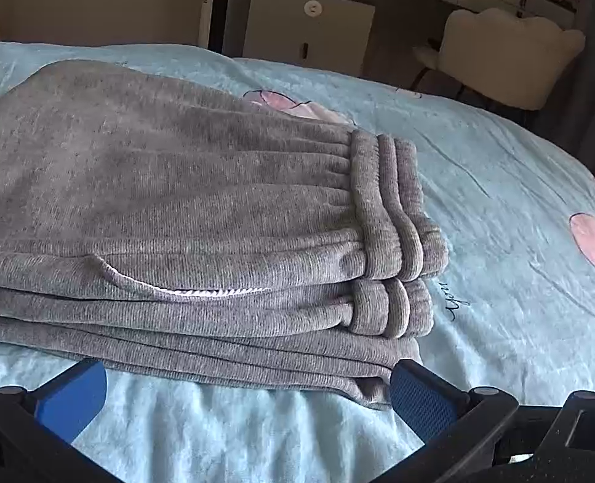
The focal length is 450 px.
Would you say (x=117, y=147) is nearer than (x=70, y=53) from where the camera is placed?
Yes

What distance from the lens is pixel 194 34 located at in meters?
1.727

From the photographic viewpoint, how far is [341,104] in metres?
0.540

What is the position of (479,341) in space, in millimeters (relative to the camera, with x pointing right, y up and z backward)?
(124, -66, -289)

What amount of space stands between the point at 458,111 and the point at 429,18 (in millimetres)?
1074

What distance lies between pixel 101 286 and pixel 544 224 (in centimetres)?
41.6

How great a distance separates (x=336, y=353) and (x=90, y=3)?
1941 mm

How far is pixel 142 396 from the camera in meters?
0.208

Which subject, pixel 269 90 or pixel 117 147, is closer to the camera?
pixel 117 147

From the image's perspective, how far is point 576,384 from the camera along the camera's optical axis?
0.879 feet

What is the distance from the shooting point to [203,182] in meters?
0.276

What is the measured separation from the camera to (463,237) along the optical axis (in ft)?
1.237

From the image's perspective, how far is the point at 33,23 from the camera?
161.5 centimetres

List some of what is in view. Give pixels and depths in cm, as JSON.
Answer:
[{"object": "folded grey pants", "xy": [167, 214], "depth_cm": 24.5}]

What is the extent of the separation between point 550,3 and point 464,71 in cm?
49.2

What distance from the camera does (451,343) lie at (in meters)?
0.285

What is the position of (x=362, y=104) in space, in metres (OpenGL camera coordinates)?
(0.082, 0.169, -0.551)

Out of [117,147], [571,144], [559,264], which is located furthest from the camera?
[571,144]
